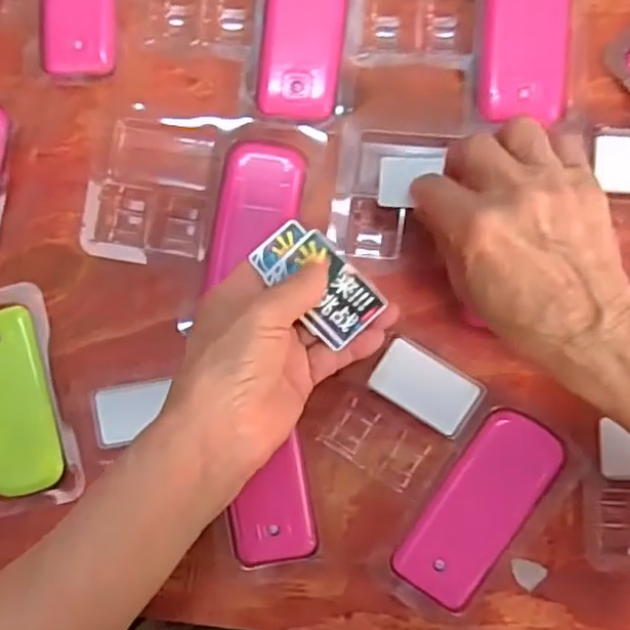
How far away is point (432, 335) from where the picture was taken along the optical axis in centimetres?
36.8

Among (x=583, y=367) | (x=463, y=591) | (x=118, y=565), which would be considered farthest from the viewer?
(x=463, y=591)

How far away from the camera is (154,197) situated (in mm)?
372

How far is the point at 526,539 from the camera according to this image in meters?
0.345

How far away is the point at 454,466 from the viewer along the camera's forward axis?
13.66 inches

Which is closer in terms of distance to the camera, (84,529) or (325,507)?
(84,529)

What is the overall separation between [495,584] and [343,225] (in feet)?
0.692

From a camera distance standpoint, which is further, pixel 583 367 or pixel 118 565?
pixel 583 367

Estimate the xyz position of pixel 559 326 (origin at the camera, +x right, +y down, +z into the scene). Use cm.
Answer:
(10.5, 0.7, 29.6)

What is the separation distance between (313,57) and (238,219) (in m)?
0.103

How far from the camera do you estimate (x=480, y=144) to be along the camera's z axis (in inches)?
12.35

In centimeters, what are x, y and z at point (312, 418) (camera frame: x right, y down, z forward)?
(-0.3, 6.0, 35.6)

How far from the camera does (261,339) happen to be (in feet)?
0.863

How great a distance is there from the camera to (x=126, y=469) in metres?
0.245

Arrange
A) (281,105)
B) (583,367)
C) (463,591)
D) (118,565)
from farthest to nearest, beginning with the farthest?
(281,105)
(463,591)
(583,367)
(118,565)

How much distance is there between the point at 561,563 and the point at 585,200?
189 mm

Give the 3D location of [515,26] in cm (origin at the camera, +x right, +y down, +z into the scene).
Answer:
(10.7, -15.7, 38.8)

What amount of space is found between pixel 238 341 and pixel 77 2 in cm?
25.9

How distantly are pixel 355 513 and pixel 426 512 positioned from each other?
38 mm

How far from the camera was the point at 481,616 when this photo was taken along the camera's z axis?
0.342 m

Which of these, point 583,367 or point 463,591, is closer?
point 583,367

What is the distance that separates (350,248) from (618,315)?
13.8 centimetres

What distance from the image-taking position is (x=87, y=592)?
9.21 inches
